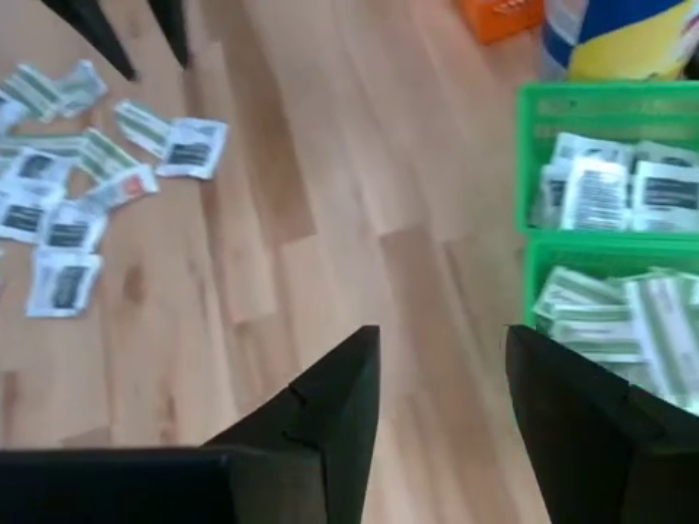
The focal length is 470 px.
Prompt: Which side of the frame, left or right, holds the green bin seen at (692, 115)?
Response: right

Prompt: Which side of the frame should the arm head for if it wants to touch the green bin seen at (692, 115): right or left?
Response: right

